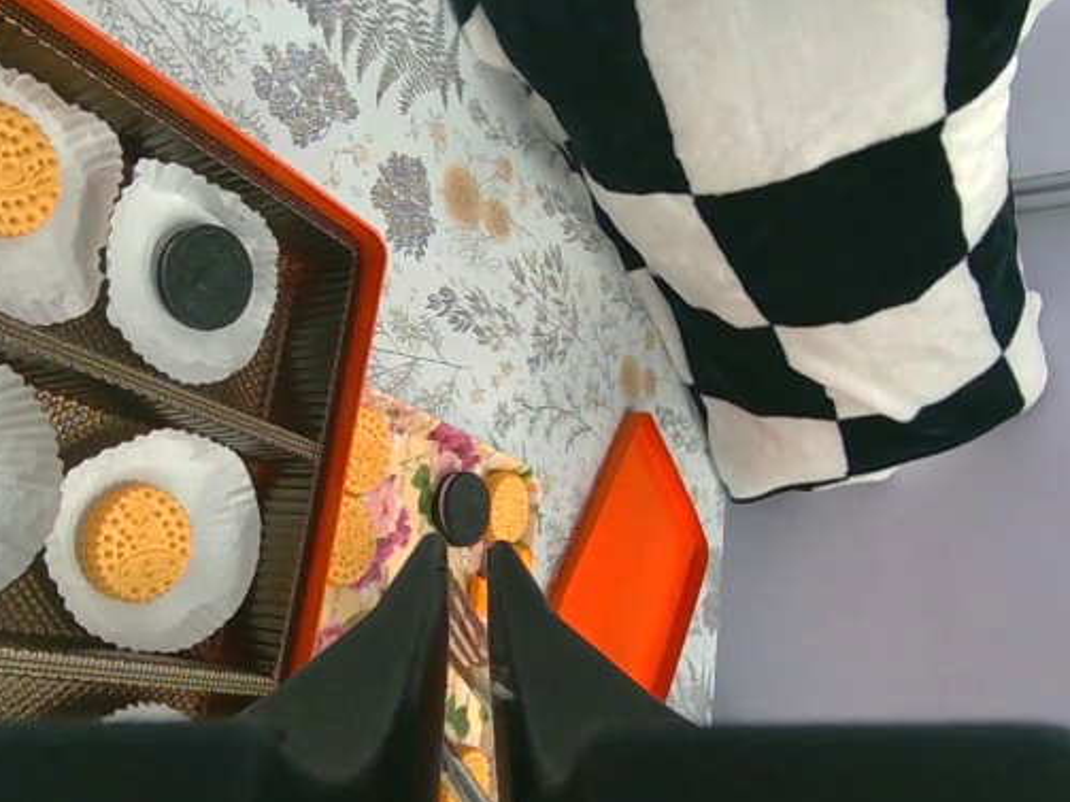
Should a rope on the black cookie @ (x=198, y=264) be pulled rightwards to centre it in the frame? yes
Two claims: the black cookie @ (x=198, y=264) is to the left of the orange cookie @ (x=507, y=486), or the black cookie @ (x=198, y=264) is to the right of the orange cookie @ (x=507, y=486), from the camera's view. Which direction appears in the false claim: left or right? right
